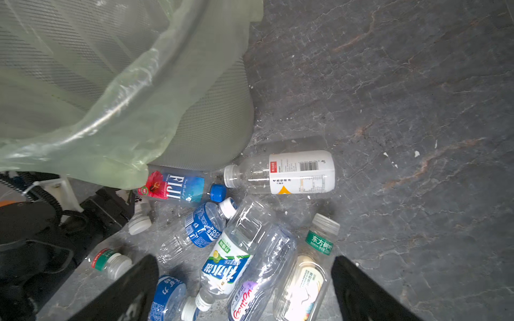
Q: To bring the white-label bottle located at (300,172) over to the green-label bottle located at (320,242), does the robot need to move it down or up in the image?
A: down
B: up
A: A
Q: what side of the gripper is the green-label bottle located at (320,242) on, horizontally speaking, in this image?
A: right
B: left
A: A
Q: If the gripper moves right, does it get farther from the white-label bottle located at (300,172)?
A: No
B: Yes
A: A
